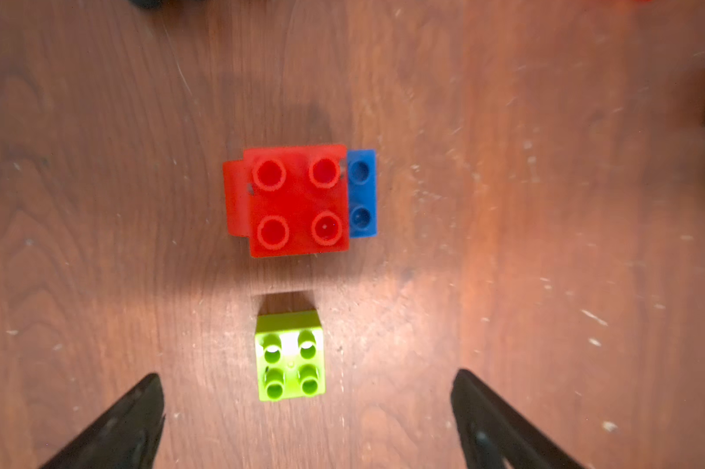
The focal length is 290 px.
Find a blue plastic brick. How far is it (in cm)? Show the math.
Location: (362, 192)
Edge pixels: (361, 150), (363, 237)
Apparent size = √((363 − 361)² + (237 − 150)²) = 87 px
Actual size ≈ 3.1 cm
Distance = focal length × actual size / apparent size = 290 × 3.1 / 87 = 10.3 cm
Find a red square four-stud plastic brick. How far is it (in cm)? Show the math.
Location: (297, 200)
Edge pixels: (284, 147), (288, 255)
Apparent size = √((288 − 284)² + (255 − 147)²) = 108 px
Actual size ≈ 3.1 cm
Distance = focal length × actual size / apparent size = 290 × 3.1 / 108 = 8.3 cm
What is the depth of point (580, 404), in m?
0.18
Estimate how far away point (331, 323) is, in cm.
16.1
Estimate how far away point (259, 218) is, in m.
0.09
